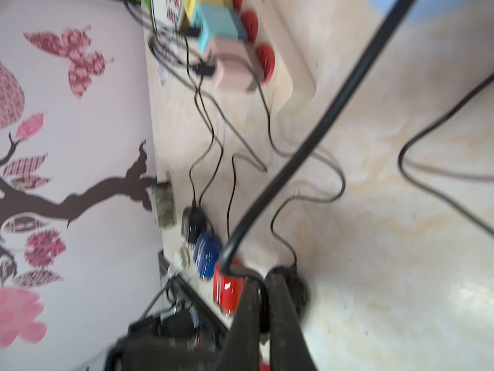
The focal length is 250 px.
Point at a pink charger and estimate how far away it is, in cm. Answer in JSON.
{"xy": [233, 72], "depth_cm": 21.6}
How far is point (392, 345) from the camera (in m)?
0.194
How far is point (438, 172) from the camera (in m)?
0.161
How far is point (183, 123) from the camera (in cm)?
52.2
